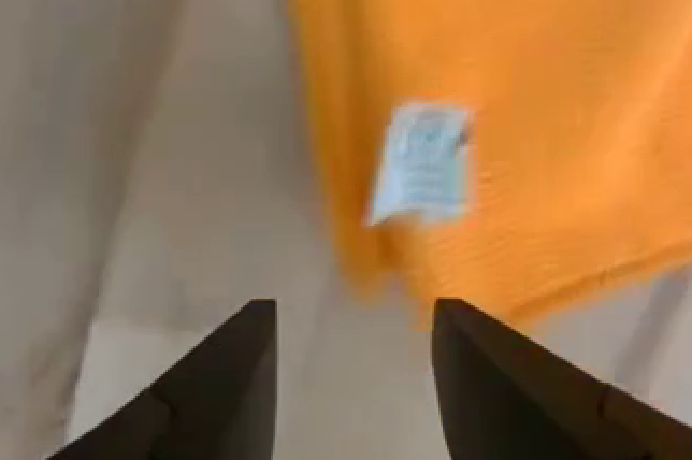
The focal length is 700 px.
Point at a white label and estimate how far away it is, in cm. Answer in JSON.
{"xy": [424, 164], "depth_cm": 14.7}
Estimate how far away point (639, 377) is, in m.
0.184
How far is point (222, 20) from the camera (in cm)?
13.0
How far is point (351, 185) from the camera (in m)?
0.147
